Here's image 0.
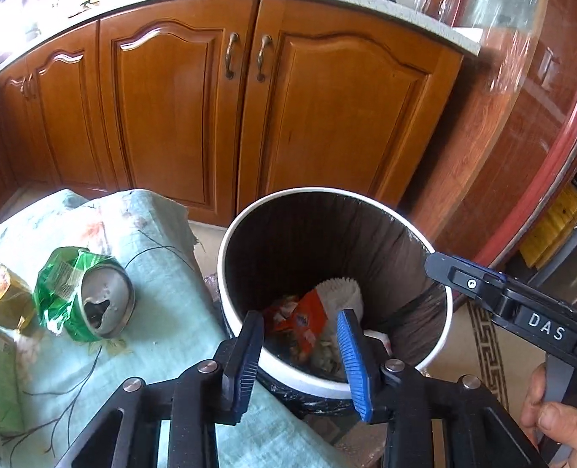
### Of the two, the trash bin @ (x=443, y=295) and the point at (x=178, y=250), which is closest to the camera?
the trash bin @ (x=443, y=295)

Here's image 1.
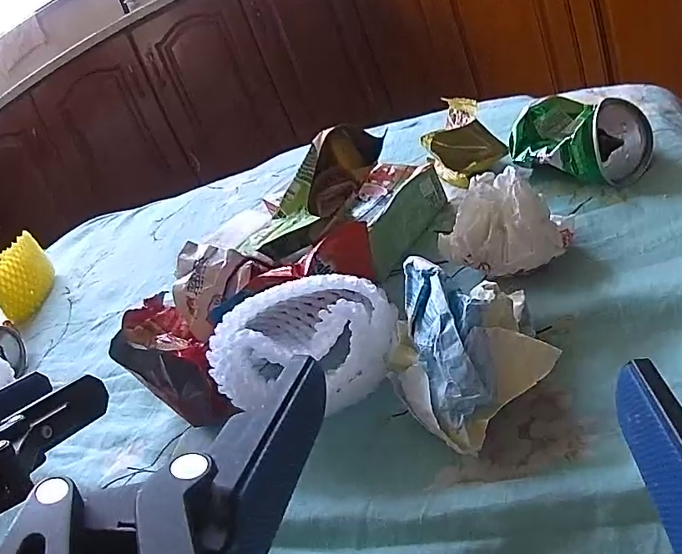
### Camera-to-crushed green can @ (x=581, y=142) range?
0.26 m

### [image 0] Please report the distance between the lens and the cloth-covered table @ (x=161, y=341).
0.16 m

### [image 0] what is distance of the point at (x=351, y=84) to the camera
0.50 m

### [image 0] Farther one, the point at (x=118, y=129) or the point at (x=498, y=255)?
the point at (x=118, y=129)

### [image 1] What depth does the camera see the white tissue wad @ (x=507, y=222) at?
0.23 m

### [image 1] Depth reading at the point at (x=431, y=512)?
0.17 m

